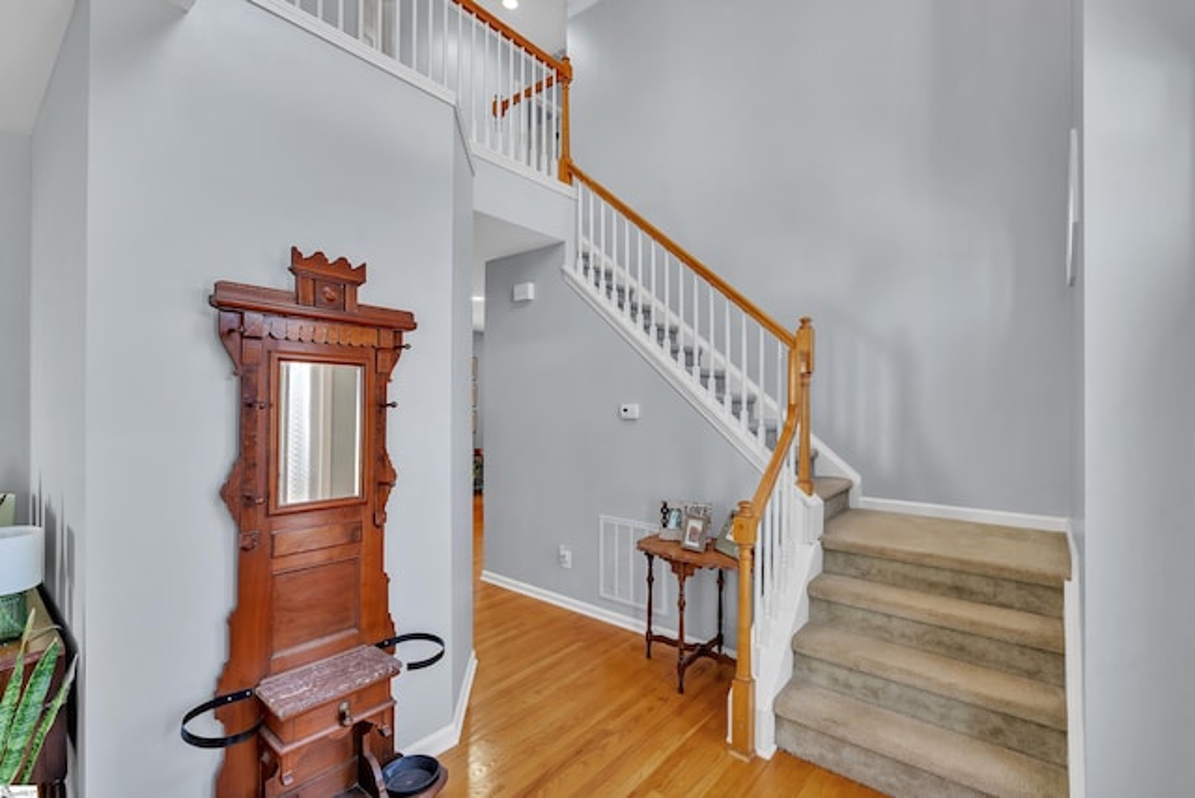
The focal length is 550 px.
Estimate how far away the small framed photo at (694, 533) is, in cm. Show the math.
Edge pixels: (694, 515), (694, 551)
Actual size ≈ 20.1 cm
Apparent size = 551 - 515 = 36 px
Depth = focal length * actual size / apparent size = 550 * 20.1 / 36 = 307.1 cm
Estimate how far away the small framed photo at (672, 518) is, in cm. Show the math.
Edge pixels: (673, 501), (670, 540)
Actual size ≈ 23.1 cm
Apparent size = sqrt((673 - 670)^2 + (540 - 501)^2) = 39 px
Depth = focal length * actual size / apparent size = 550 * 23.1 / 39 = 325.8 cm
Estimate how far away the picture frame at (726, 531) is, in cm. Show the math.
Edge pixels: (732, 510), (735, 558)
Actual size ≈ 26.6 cm
Apparent size = sqrt((735 - 732)^2 + (558 - 510)^2) = 48 px
Depth = focal length * actual size / apparent size = 550 * 26.6 / 48 = 304.8 cm
